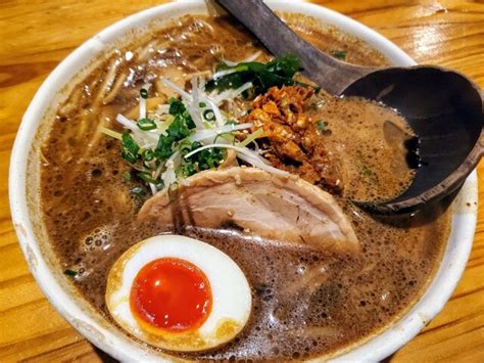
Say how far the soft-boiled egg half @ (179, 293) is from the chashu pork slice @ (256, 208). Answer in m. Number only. 0.05
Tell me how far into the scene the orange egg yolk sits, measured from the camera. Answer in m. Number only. 0.28
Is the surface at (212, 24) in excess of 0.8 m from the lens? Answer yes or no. no
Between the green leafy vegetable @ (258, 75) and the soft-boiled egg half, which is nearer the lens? soft-boiled egg half
